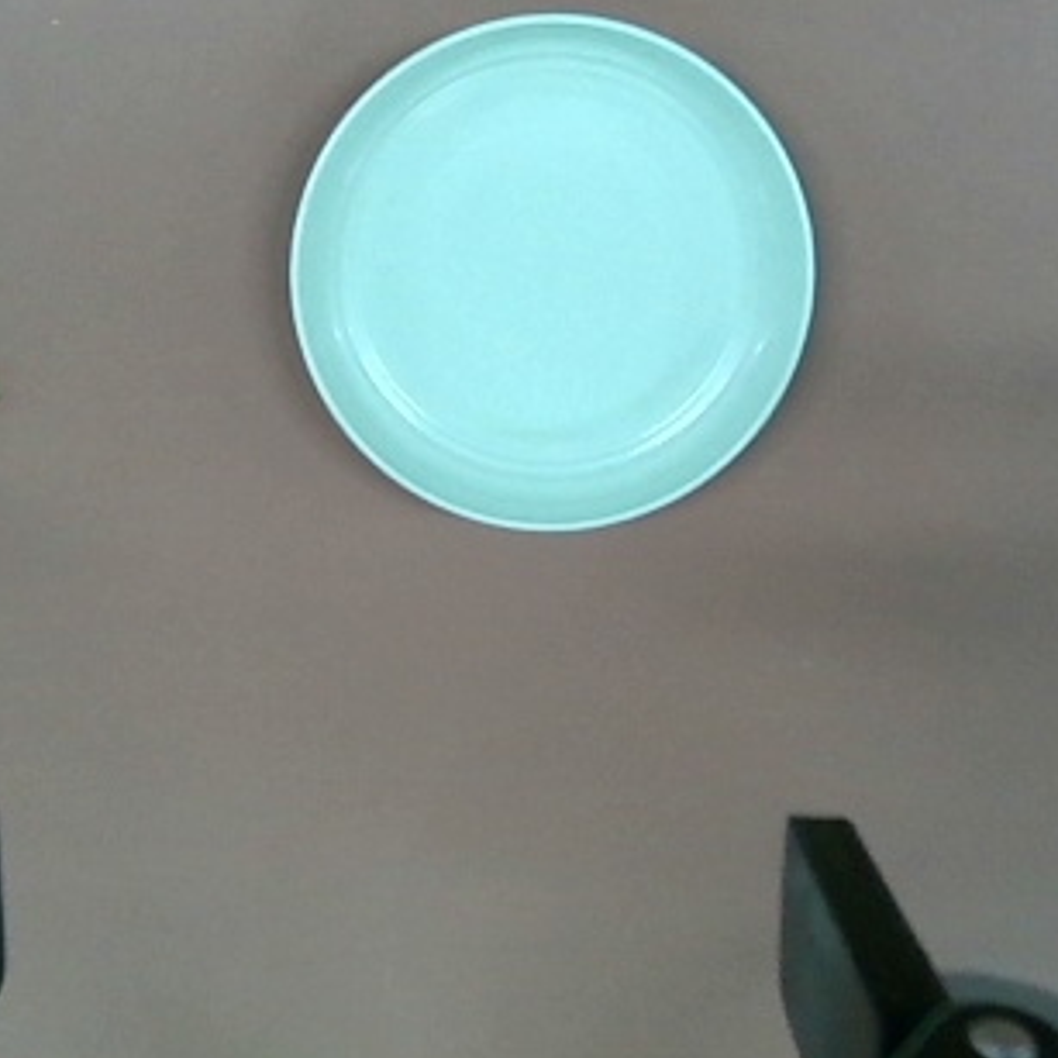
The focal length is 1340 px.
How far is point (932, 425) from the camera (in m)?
0.538
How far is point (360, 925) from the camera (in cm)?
59.6
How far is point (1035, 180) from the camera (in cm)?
51.6
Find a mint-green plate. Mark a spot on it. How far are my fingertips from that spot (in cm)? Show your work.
Where the fingertips would meet: pixel (403, 845), depth: about 16.4 cm
Mint-green plate: pixel (556, 225), depth: about 52.0 cm
Ahead = object depth - fingertip depth = 52.0 - 16.4 = 35.6 cm
Right of the fingertips: about 3.6 cm
Down from the fingertips: about -11.2 cm
Total distance = sqrt(ahead^2 + right^2 + down^2) = sqrt(35.6^2 + 3.6^2 + (-11.2)^2) = 37.5 cm
